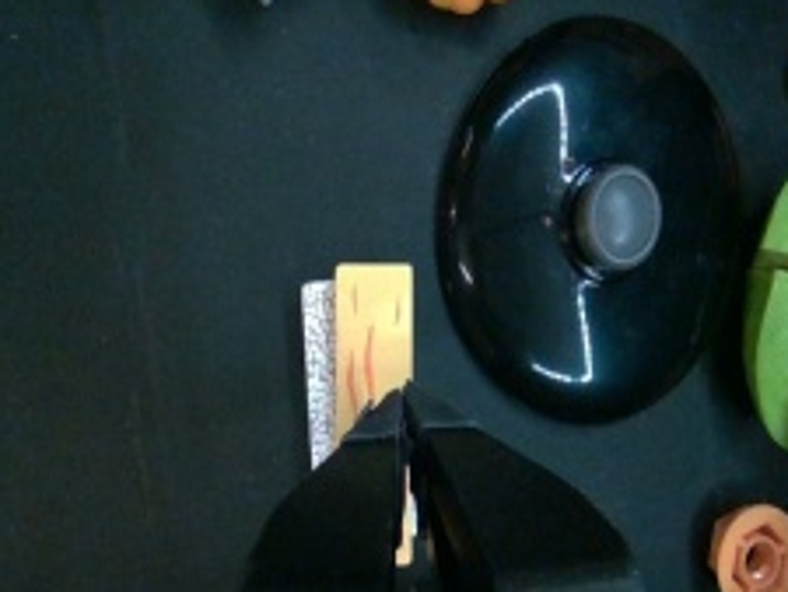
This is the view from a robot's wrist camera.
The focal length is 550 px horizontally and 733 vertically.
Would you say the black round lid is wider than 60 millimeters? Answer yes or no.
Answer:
Yes.
